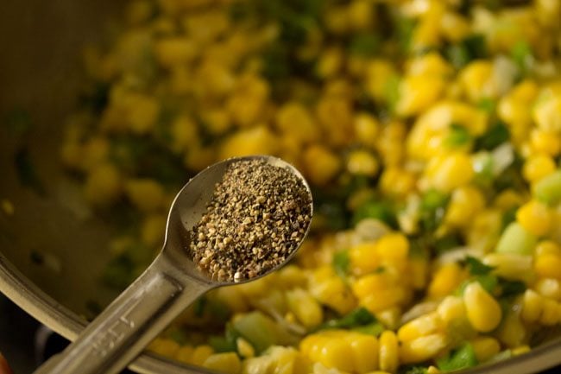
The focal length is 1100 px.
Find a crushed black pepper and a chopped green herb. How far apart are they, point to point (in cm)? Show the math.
Crushed black pepper: at (250, 221), depth ~ 20.8 cm
Chopped green herb: at (350, 320), depth ~ 22.6 cm
Offset across the image ~ 2.9 cm
Depth offset = 22.6 - 20.8 = 1.8 cm
Distance = sqrt(offset across the image**2 + depth offset**2) = sqrt(2.9**2 + 1.8**2) = 3.4 cm
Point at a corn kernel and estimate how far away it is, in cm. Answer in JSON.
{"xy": [482, 307], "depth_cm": 21.5}
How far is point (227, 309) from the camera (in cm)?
23.8
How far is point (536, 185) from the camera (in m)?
0.241
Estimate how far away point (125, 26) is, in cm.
30.2
